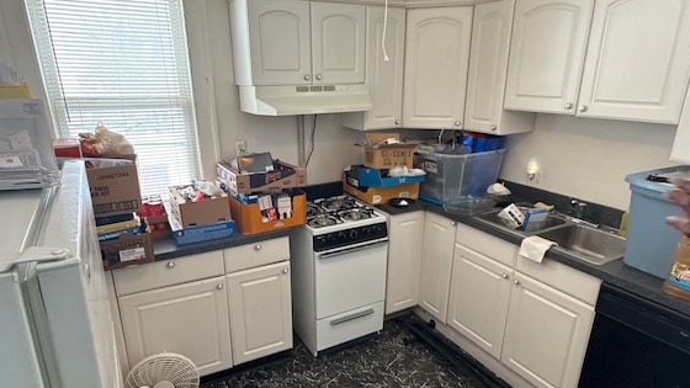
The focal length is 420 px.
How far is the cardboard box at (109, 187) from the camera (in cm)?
185.2
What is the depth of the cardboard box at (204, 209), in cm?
217.4
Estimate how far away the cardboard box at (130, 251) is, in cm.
194.3
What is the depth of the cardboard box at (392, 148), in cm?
271.3
